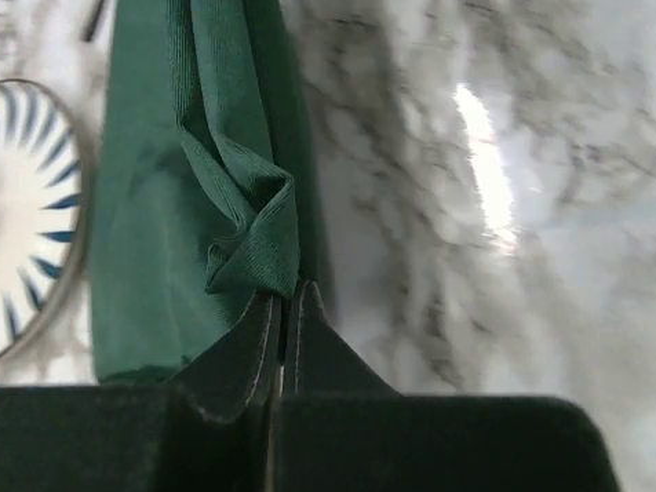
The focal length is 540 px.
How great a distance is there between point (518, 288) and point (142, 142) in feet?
0.685

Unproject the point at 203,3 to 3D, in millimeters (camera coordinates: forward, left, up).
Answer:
(176, 42, 81)

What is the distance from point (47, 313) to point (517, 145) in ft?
0.931

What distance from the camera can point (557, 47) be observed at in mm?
234

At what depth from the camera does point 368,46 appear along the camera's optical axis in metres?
0.274

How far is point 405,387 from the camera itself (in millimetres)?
238

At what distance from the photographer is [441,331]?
23.5 centimetres

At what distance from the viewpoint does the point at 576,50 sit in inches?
9.07

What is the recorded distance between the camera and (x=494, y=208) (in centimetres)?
23.5

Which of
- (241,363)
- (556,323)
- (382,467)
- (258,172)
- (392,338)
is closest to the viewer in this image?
(382,467)

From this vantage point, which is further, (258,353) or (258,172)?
(258,172)

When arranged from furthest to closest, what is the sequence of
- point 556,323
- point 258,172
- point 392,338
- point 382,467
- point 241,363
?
1. point 392,338
2. point 556,323
3. point 258,172
4. point 241,363
5. point 382,467

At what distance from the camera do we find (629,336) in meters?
0.206

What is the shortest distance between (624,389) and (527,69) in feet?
0.452

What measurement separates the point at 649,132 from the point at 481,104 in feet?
0.224

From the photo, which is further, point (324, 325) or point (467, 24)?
point (467, 24)

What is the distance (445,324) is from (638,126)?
0.112m

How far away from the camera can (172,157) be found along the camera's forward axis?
280 millimetres

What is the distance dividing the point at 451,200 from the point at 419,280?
0.039m

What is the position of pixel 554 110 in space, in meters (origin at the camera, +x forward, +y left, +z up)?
(0.230, -0.097, 0.058)

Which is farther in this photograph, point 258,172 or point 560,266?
point 560,266

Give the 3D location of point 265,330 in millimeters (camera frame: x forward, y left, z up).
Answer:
(106, 12, -16)

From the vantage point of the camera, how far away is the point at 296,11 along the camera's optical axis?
0.974 feet
